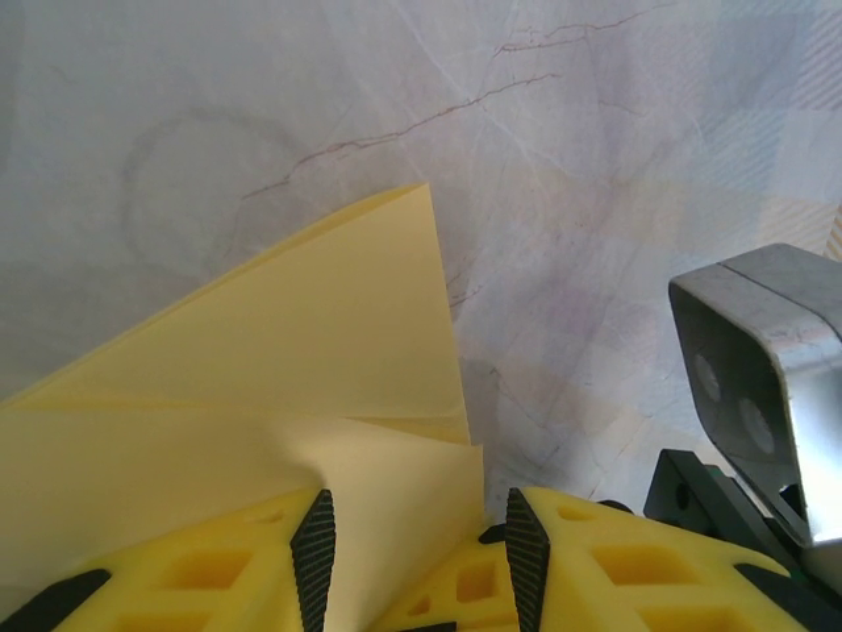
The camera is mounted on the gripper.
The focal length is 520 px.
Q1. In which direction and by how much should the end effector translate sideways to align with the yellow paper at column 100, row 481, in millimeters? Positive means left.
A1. 40

